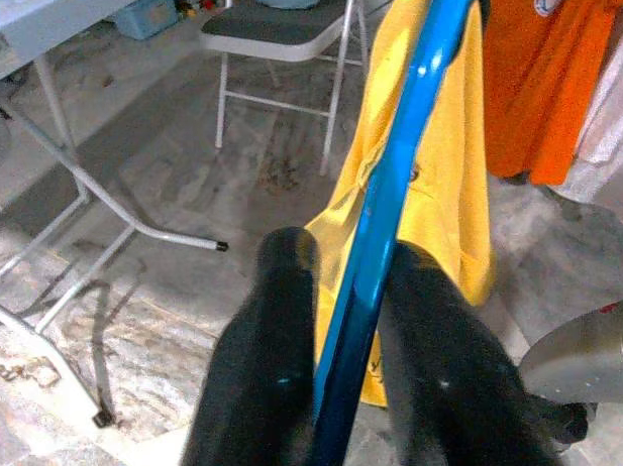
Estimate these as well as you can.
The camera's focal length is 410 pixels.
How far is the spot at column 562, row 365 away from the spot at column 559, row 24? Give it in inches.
27.4 in
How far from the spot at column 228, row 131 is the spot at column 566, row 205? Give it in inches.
42.0 in
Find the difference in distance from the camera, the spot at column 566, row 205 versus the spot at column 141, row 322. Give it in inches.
6.4 in
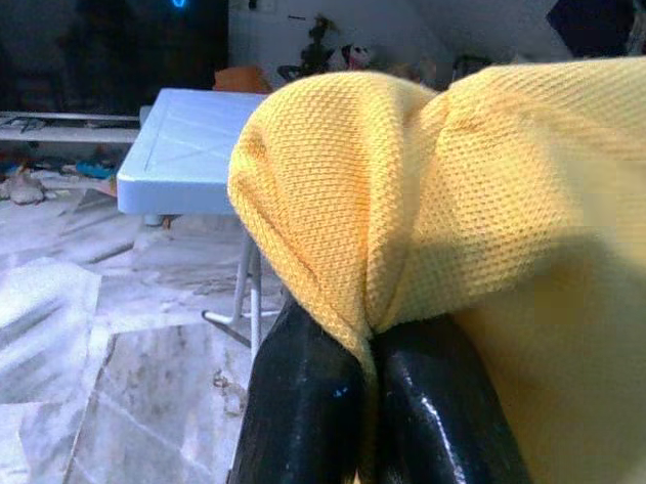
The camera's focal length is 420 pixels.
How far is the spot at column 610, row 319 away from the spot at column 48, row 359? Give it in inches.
50.5 in
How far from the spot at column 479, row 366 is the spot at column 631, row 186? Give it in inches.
1.6 in
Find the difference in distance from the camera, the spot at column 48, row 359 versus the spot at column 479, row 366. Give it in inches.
39.3 in
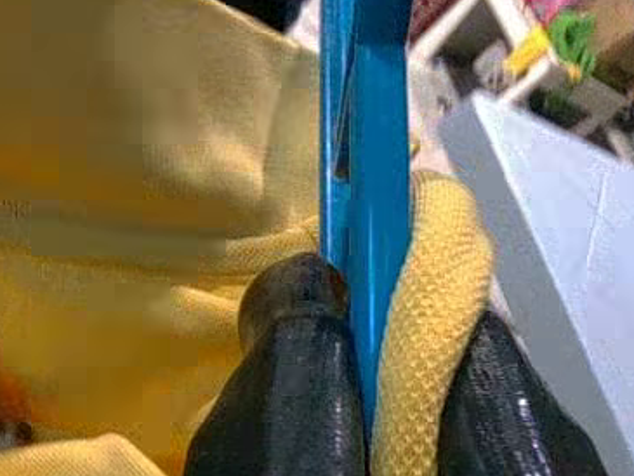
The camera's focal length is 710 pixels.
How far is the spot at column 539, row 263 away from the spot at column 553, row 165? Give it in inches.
5.4 in
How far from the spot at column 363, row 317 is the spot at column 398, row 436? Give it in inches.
0.5 in
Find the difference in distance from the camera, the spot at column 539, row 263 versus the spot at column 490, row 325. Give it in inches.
16.7 in
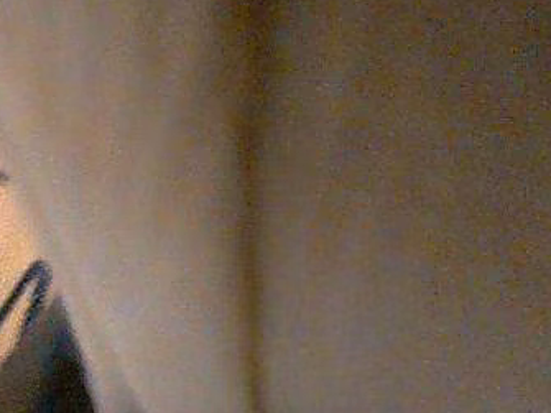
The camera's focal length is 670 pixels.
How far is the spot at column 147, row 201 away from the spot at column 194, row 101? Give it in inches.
0.6 in
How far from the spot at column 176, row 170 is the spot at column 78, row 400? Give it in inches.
1.3 in
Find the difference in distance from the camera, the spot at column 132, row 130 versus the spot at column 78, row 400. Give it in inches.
1.0 in
